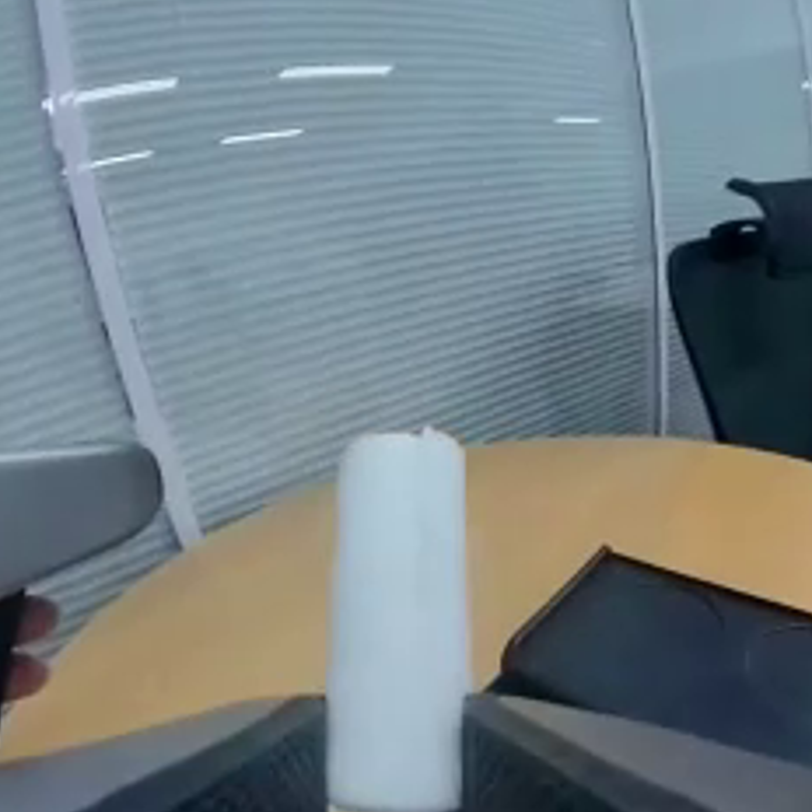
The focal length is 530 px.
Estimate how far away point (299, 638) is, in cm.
47.8
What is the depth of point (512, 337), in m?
0.945
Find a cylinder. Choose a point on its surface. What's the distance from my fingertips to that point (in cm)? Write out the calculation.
Where the fingertips would meet: at (354, 693), depth ≈ 10.7 cm
Cylinder: at (400, 603), depth ≈ 11.5 cm
Forward = object depth - fingertip depth = 11.5 - 10.7 = 0.8 cm
Right of the fingertips ≈ 1.0 cm
Down from the fingertips ≈ -1.7 cm
Distance = √(forward² + right² + down²) = √(0.8² + 1.0² + (-1.7)²) = 2.1 cm
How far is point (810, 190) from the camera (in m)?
0.676
